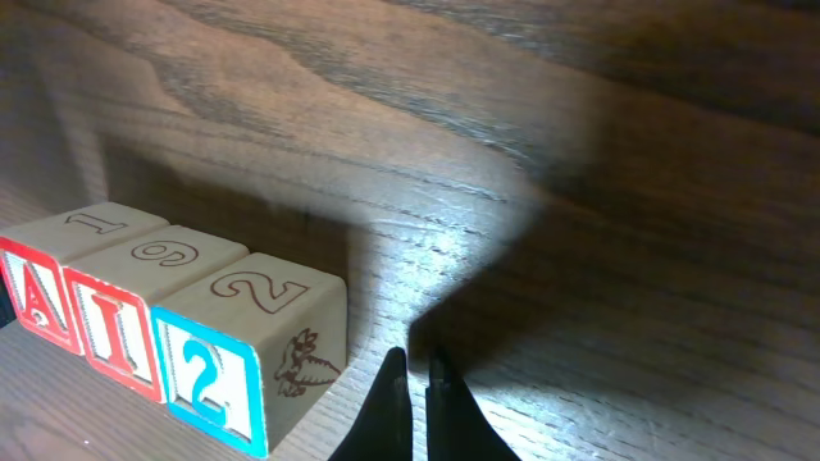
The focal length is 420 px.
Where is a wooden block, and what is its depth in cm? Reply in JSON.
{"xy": [121, 279], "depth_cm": 9.0}
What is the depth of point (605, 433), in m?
0.084
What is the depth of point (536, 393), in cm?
8.8
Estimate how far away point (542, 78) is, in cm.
6.9
